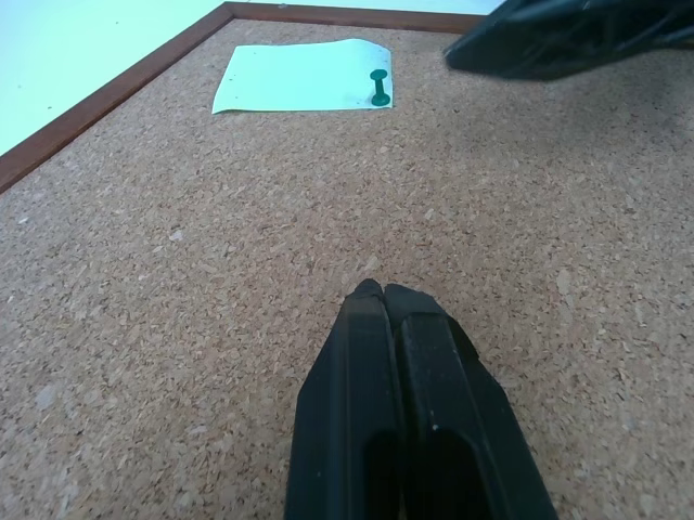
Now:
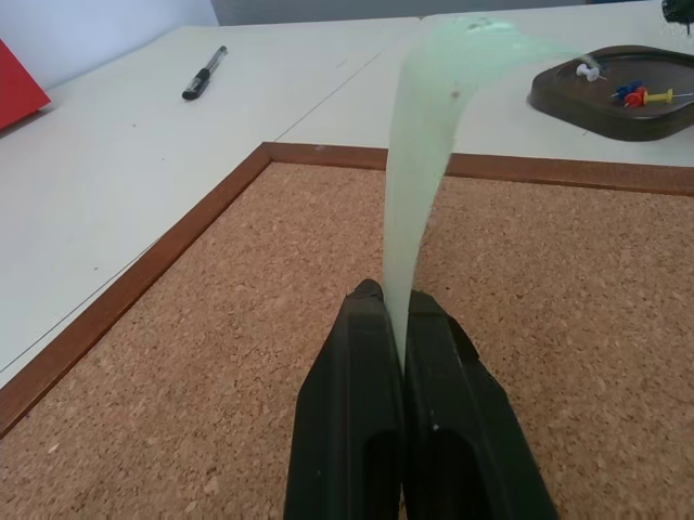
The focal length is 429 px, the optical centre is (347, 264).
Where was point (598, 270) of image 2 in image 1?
[525, 93]
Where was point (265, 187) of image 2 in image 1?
[226, 37]
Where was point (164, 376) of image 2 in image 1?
[129, 170]
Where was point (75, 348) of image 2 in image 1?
[38, 152]
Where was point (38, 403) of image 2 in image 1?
[4, 193]
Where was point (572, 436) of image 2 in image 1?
[487, 194]
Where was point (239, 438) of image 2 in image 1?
[201, 206]
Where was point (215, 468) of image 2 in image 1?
[179, 225]
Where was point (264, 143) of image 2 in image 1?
[226, 3]
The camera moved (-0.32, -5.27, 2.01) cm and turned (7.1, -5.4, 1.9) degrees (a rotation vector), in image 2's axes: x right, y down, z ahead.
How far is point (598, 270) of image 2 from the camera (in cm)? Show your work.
Same point in image 1: (525, 93)
Lens distortion: small
Without the rotation = (525, 93) rotated by (-7.1, 5.4, -1.9) degrees = (561, 140)
Shift in y = 140 - 270 = -130 px
Pixels from centre = 140 - 264 = -124 px
Depth = (focal length · move down - pixels from centre · move ahead) / shift = (429 · (-5.27) - (-124) · 2.01) / (-130) = (-2260.83 - (-249.24)) / (-130) = -2011.59 / (-130) = 15.5 cm
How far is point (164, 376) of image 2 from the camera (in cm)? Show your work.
Same point in image 1: (129, 170)
Lens distortion: small
Without the rotation = (129, 170) rotated by (-7.1, 5.4, -1.9) degrees = (179, 233)
Shift in y = 233 - 376 = -143 px
Pixels from centre = 233 - 264 = -31 px
Depth = (focal length · move down - pixels from centre · move ahead) / shift = (429 · (-5.27) - (-31) · 2.01) / (-143) = (-2260.83 - (-62.31)) / (-143) = -2198.52 / (-143) = 15.4 cm
